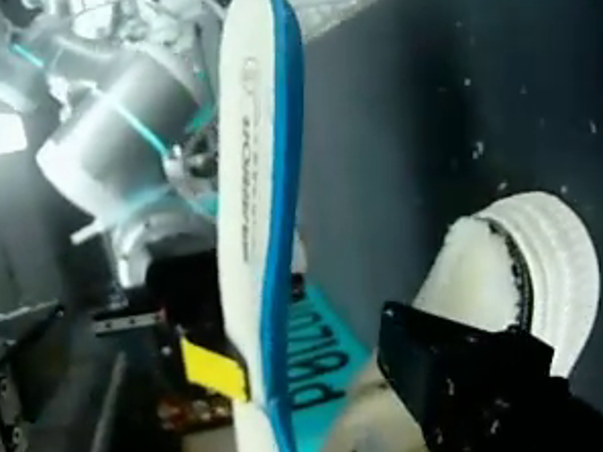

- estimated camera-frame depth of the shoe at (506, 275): 6.4 inches
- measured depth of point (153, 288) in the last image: 10.1 inches
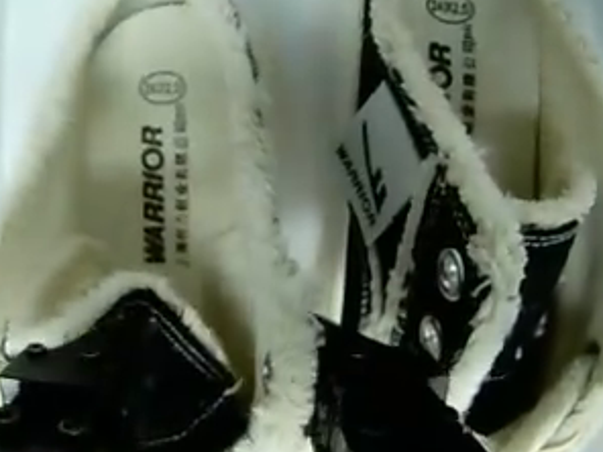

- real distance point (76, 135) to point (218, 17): 2.5 inches
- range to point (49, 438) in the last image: 2.5 inches
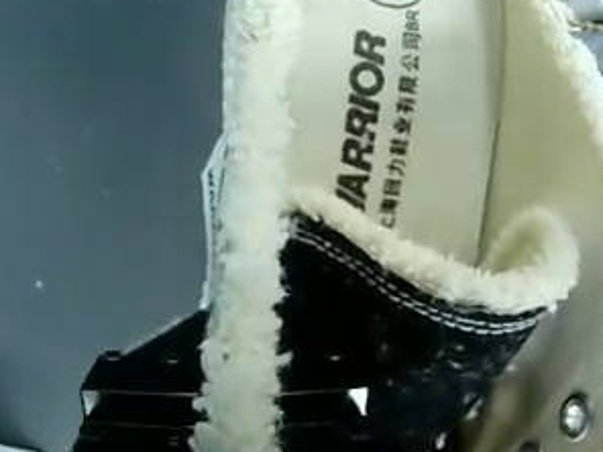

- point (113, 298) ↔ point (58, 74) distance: 5.0 inches
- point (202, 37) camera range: 7.8 inches
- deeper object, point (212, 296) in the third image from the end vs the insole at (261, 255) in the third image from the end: point (212, 296) in the third image from the end
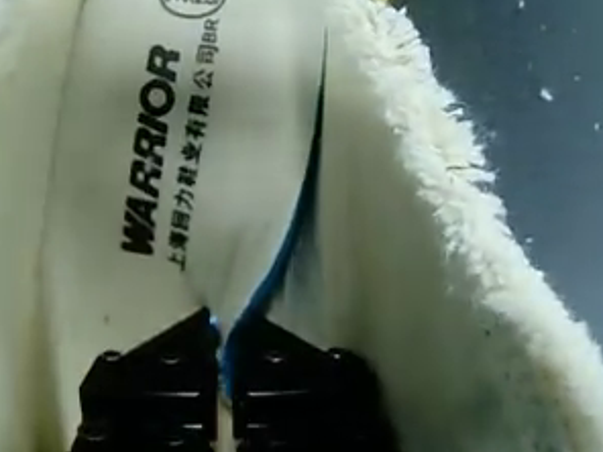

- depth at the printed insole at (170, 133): 3.6 inches
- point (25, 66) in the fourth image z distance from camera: 2.8 inches
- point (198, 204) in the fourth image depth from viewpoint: 3.8 inches
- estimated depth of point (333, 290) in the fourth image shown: 3.8 inches
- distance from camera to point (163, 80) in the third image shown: 7.9 inches
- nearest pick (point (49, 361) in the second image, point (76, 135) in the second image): point (49, 361) in the second image
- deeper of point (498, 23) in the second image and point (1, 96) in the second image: point (1, 96) in the second image
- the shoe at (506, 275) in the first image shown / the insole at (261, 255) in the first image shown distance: 4.0 inches
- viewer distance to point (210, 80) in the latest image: 3.5 inches
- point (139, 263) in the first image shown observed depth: 11.8 inches
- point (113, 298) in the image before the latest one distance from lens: 8.7 inches
